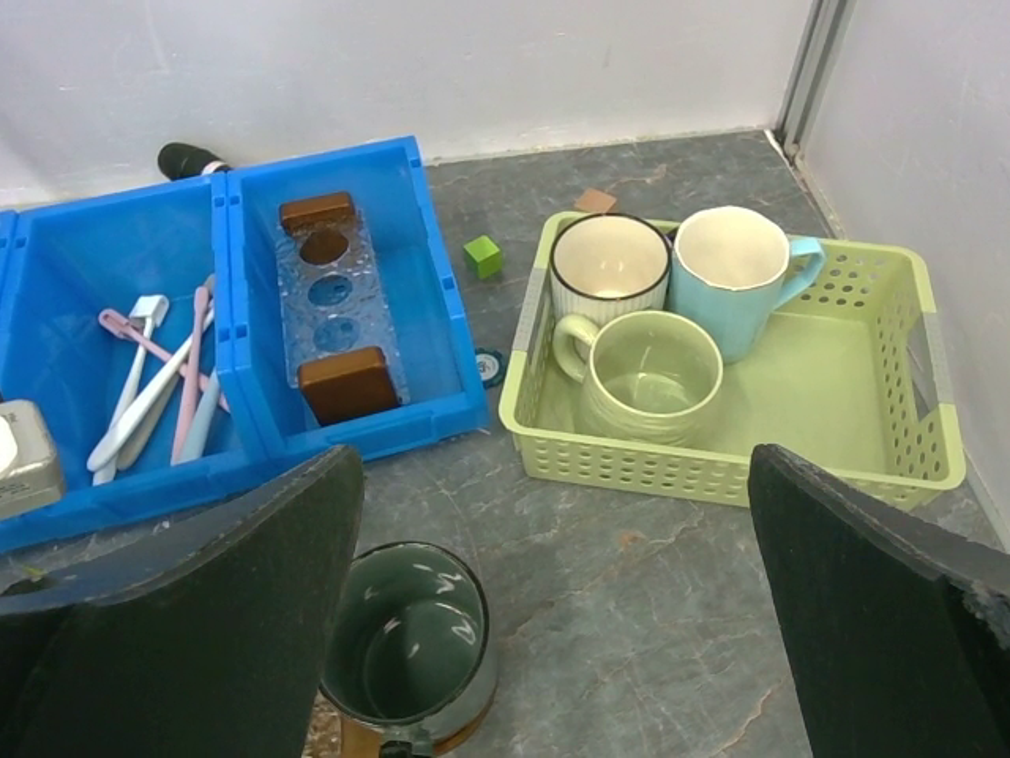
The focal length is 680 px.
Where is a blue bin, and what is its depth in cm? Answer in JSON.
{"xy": [376, 172], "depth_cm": 56.5}
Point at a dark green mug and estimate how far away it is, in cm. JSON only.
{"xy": [409, 670], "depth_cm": 40.5}
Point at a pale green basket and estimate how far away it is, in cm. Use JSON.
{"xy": [818, 395], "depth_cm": 54.6}
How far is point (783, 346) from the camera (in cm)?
57.3
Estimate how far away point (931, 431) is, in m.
0.45
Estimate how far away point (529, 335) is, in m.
0.48
